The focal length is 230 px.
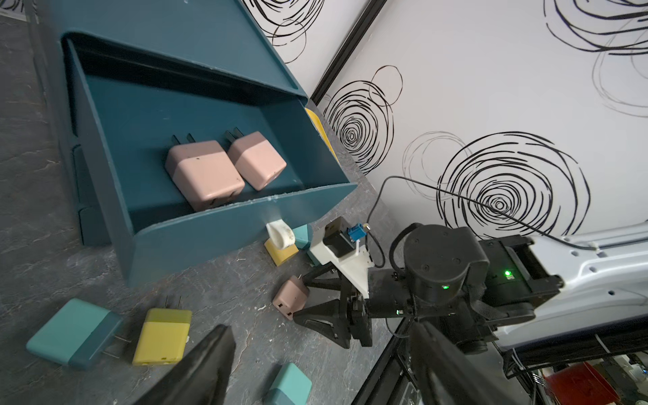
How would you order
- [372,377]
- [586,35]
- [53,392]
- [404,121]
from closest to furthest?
[53,392] < [372,377] < [586,35] < [404,121]

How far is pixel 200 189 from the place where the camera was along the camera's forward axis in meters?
0.165

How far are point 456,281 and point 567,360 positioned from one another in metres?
0.679

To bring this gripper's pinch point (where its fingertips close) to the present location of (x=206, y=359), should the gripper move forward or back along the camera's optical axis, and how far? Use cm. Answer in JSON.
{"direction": "back", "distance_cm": 2.1}

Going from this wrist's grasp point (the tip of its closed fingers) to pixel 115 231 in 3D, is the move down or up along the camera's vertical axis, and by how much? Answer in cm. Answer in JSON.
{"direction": "up", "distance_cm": 3.8}

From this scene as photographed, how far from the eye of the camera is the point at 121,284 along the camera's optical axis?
248 mm

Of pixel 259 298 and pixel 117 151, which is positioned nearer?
pixel 117 151

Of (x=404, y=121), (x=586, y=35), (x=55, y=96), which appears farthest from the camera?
(x=404, y=121)

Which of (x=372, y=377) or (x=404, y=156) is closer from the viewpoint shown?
(x=372, y=377)

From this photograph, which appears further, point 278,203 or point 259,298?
point 259,298

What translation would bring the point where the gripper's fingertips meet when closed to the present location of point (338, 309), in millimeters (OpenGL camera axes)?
(19, -67, -175)

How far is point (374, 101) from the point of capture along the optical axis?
786 millimetres

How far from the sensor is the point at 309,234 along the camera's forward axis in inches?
16.87

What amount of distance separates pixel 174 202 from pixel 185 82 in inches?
5.66

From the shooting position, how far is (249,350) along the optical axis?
11.29 inches

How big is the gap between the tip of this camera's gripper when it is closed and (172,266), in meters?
0.102

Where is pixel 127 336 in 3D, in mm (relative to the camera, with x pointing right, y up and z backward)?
(-197, -124, -229)

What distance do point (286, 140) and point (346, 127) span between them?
25.08 inches

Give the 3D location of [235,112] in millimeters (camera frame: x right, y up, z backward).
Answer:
(-103, 103, -270)

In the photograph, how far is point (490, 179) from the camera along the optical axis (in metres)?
0.622

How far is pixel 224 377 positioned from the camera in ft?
0.283

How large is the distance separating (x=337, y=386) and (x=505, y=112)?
695 millimetres

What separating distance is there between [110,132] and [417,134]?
0.734 m

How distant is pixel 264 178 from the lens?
0.217 m

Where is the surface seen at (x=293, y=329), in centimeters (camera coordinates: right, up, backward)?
(-4.1, -17.3, -33.5)

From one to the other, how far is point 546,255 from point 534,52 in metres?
0.541

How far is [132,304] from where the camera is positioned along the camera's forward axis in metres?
0.244
